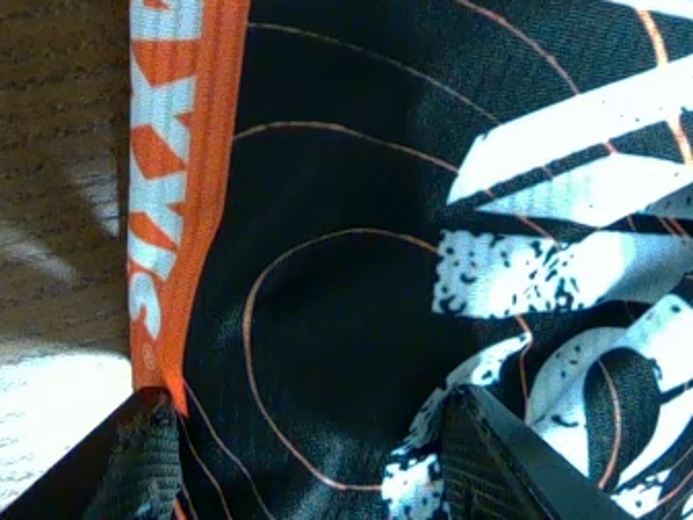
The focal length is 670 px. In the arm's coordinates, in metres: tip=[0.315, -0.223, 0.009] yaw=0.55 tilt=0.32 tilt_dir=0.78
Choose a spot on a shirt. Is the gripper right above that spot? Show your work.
Shirt: pixel (327, 122)
Going straight down, the gripper lands at: (305, 419)
Error right in the image ≈ 0.003 m
Error up in the image ≈ 0.043 m
Image right, in the arm's axes = (cos(yaw), sin(yaw)) = (cos(0.55), sin(0.55)) = (0.853, 0.523)
Image up, in the arm's axes = (-sin(yaw), cos(yaw)) = (-0.523, 0.853)
Move = error right × image right + error up × image up = 0.003 × (0.853, 0.523) + 0.043 × (-0.523, 0.853) = (-0.020, 0.038) m
Target = tip + move = (0.315, -0.223) + (-0.020, 0.038) = (0.295, -0.185) m
Length of the move = √((-0.020)² + 0.038²) = 0.043 m
Lined up (within 0.02 m)? 0.043 ≥ 0.02, so no
